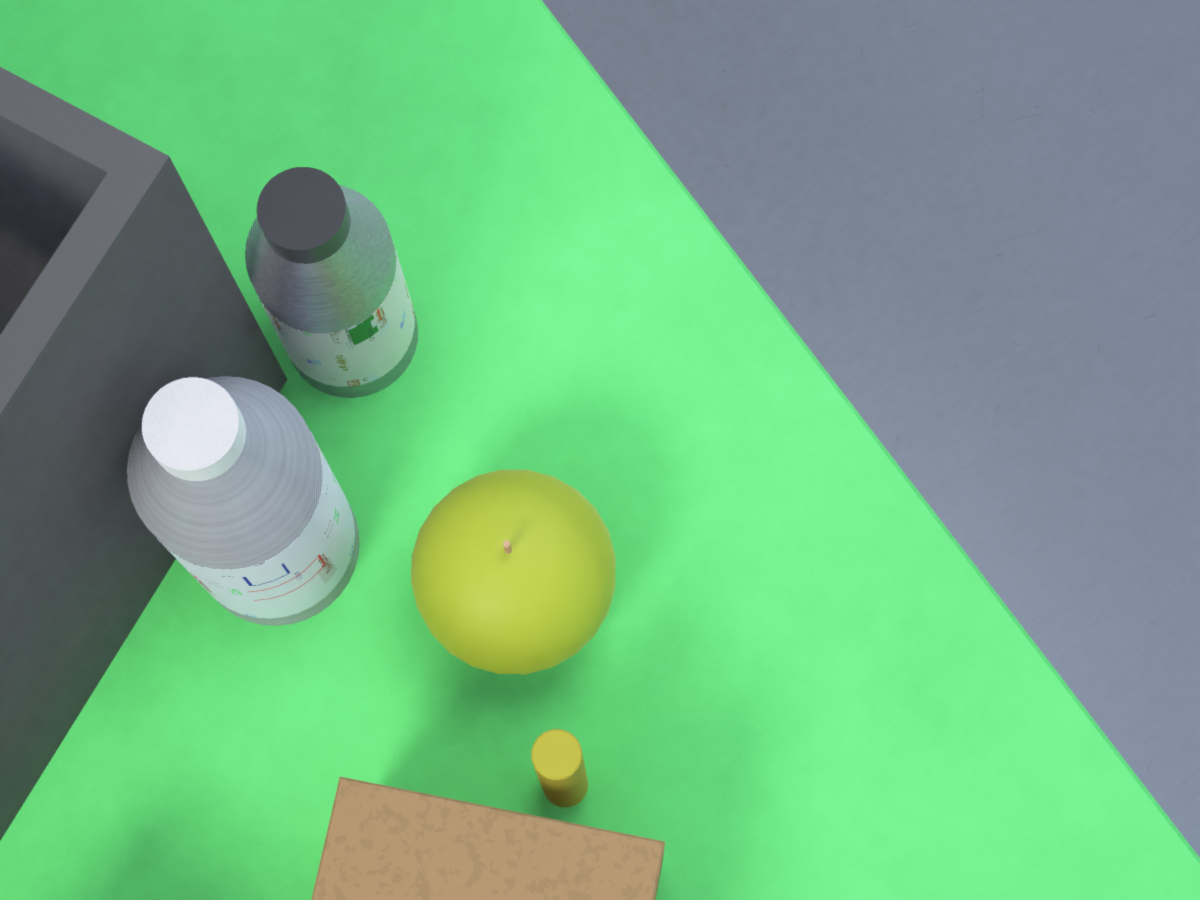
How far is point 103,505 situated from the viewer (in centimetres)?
72.5

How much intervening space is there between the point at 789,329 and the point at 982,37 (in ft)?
3.224

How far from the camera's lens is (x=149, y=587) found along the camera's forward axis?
2.667 feet

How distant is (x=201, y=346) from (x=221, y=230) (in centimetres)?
13.6

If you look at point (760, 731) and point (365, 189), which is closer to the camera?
point (760, 731)

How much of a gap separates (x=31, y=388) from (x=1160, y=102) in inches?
51.17

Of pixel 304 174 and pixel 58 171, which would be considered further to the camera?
pixel 304 174

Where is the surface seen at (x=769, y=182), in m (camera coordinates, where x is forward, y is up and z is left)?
(1.724, 0.214, -0.136)

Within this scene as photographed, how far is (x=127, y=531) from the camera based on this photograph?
0.759 m

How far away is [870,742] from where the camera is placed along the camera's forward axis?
802 mm

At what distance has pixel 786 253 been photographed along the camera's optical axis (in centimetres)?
170.7

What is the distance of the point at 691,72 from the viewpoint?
1.751 m

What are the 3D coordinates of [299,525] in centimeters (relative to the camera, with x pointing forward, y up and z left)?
(71.7, -2.5, 10.0)

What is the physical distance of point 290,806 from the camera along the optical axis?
799 millimetres

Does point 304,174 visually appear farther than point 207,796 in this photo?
No

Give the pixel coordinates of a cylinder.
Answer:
(560, 767)

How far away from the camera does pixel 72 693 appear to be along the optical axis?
0.791m

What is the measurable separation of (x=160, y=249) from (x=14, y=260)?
20.5cm
